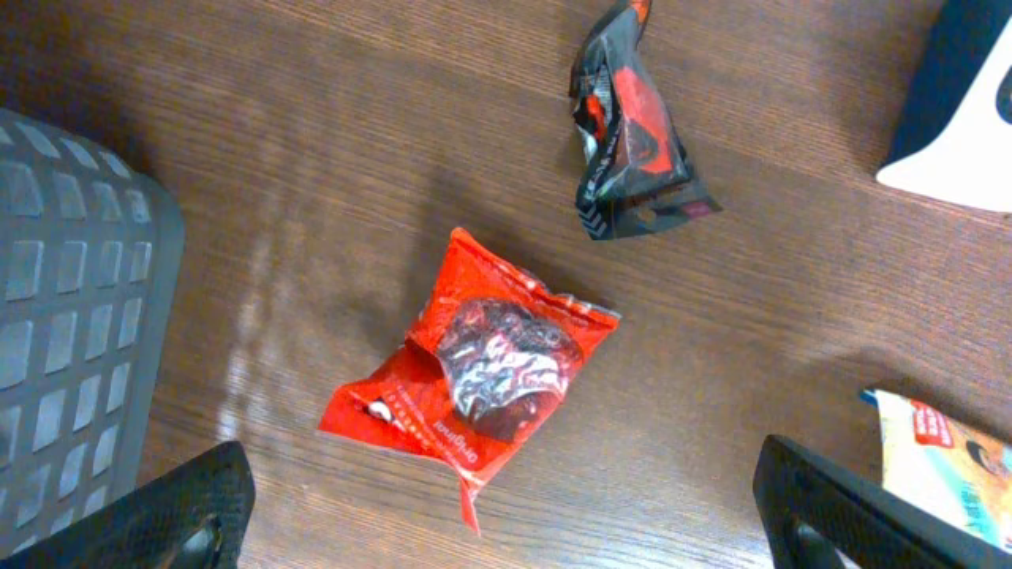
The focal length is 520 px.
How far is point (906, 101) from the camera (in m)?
0.292
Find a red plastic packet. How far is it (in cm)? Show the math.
Position in the image: (465, 389)
Opposite edges: (412, 453), (531, 279)
Span in the image = √((531 − 412)² + (453 − 279)²) = 211 px
True span ≈ 11.2 cm
Depth = focal length × true span ÷ span in the image = 520 × 11.2 ÷ 211 = 27.6 cm
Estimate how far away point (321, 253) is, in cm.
31.7
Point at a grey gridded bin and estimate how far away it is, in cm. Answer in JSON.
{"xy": [89, 218], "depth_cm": 22.8}
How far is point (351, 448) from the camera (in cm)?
32.6
